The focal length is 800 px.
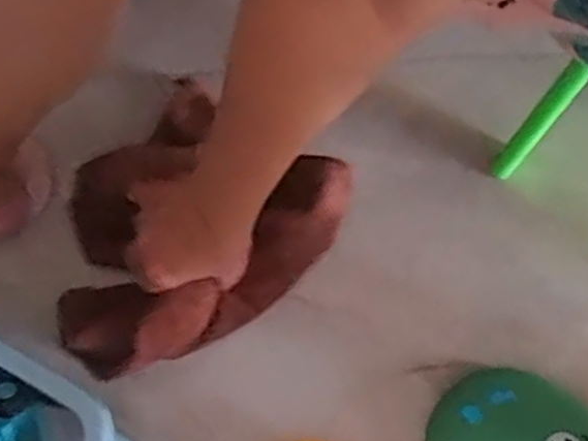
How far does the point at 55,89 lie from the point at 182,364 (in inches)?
8.89

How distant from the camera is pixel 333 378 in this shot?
61.5cm

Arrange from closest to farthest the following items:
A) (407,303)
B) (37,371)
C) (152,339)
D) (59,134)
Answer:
(37,371) < (152,339) < (407,303) < (59,134)

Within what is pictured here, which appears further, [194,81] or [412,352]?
[194,81]

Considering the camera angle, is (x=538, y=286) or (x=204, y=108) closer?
(x=538, y=286)

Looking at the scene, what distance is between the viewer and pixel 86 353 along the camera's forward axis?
22.95 inches

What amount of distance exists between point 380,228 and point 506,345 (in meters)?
0.141

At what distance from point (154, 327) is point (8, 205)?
6.83 inches

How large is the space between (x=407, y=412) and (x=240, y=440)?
12.9 cm

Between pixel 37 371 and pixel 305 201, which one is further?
pixel 305 201

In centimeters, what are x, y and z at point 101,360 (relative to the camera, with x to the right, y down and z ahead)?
(-13.7, 10.1, 58.5)

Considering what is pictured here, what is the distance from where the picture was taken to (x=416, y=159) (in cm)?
67.3

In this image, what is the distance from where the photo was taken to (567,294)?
0.624 meters

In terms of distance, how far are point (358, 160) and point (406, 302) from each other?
0.409 feet

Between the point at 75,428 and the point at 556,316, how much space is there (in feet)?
1.195

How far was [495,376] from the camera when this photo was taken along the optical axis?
0.582 metres

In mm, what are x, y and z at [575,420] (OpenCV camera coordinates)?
(200, 143, 551)

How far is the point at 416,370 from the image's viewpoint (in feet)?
1.996

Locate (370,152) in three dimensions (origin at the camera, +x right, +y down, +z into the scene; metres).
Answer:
(0.064, -0.057, 0.668)

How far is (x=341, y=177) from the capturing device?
644 mm

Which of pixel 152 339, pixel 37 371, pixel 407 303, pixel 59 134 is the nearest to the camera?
pixel 37 371

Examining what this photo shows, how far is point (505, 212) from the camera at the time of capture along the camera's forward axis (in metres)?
0.664

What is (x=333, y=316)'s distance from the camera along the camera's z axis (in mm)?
638
